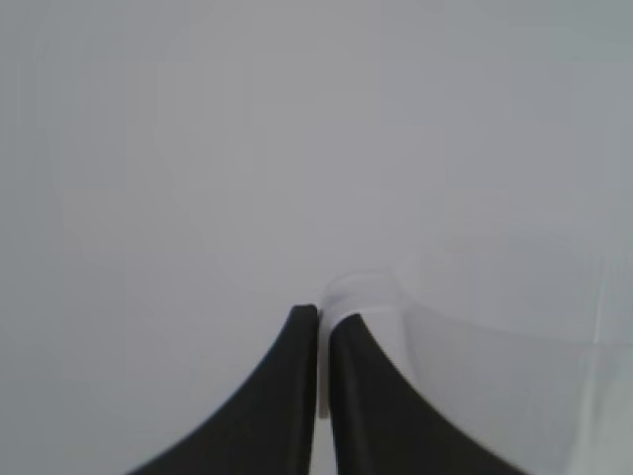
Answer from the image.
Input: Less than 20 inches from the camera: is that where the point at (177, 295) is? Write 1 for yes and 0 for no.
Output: 1
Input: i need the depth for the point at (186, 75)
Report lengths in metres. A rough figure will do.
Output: 0.40
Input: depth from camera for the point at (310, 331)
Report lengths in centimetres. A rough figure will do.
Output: 10
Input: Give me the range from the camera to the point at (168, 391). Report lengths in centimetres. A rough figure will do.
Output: 40
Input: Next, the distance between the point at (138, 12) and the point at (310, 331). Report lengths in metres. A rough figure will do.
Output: 0.38
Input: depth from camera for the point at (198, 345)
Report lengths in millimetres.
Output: 405
